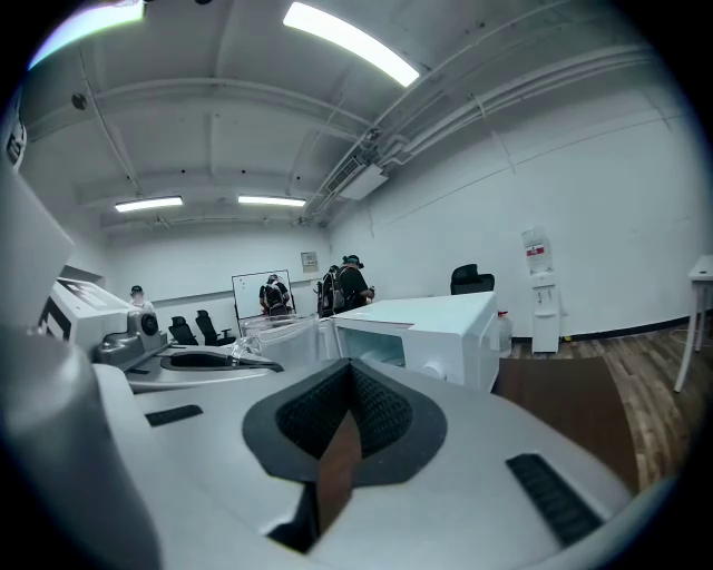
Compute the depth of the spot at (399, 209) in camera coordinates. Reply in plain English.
That's 2.92 meters.
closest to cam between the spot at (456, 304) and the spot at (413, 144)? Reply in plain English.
The closer one is the spot at (456, 304).
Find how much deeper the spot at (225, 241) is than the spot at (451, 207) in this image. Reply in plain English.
I'd say 1.24 meters.
